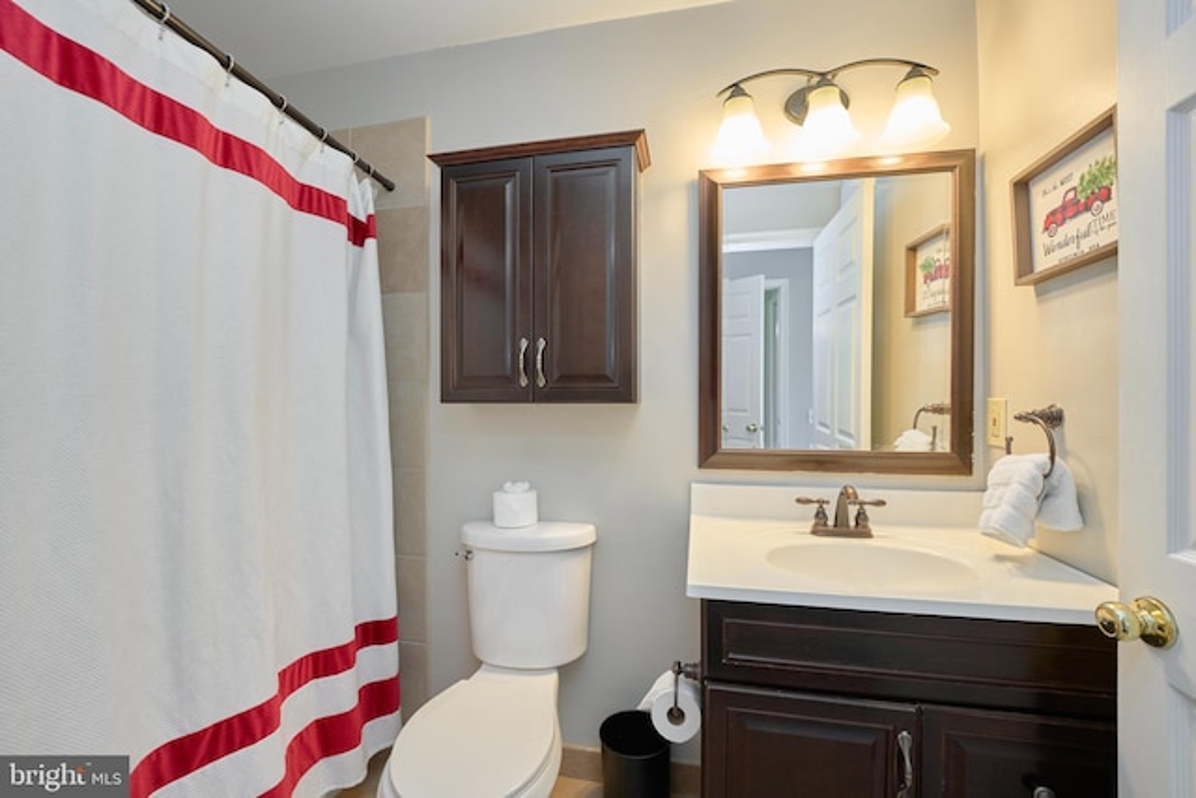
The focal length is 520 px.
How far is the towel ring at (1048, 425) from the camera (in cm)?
112.5
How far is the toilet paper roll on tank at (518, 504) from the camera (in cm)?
154.0
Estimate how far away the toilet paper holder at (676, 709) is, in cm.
114.1
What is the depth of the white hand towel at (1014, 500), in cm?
108.9
